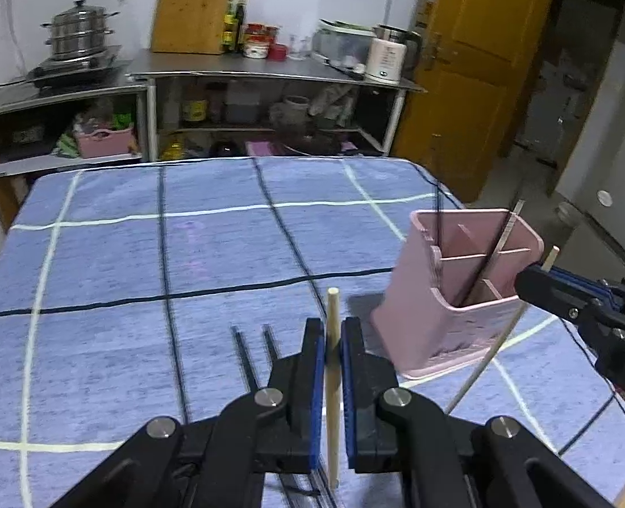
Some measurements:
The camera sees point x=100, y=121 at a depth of one hundred three centimetres.
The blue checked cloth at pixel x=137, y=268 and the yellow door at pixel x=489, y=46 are one hundred eighty-four centimetres apart.
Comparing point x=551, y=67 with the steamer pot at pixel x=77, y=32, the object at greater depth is point x=551, y=67.
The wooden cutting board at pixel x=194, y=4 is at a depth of one hundred fifteen centimetres.
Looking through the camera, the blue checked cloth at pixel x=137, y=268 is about thirty-eight centimetres away.
